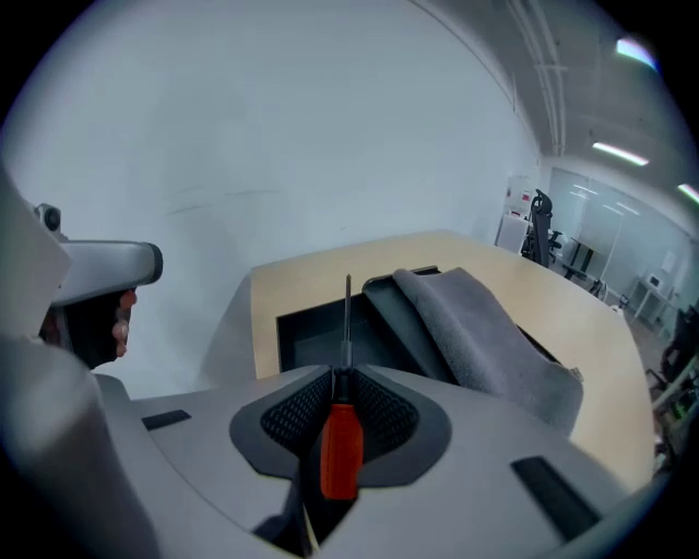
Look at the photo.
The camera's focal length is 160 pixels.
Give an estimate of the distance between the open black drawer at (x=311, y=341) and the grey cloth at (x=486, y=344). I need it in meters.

0.220

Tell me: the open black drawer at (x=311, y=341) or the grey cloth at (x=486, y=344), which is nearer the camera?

grey cloth

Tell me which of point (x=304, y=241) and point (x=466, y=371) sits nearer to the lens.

point (x=466, y=371)

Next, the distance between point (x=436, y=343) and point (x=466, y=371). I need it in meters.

0.043

